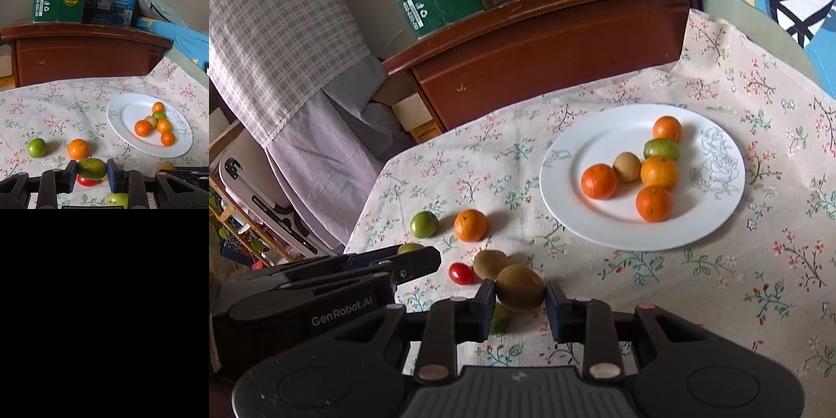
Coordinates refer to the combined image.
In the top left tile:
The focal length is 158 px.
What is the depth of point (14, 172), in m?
0.209
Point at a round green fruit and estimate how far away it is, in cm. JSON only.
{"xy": [36, 147], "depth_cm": 22.3}
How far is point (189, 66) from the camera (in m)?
0.381
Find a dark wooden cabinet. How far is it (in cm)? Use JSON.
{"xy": [86, 53], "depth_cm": 37.9}
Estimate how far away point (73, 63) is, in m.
0.387
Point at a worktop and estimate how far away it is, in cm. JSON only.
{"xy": [71, 105], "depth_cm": 34.7}
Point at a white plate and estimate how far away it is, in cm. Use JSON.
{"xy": [118, 114], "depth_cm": 32.9}
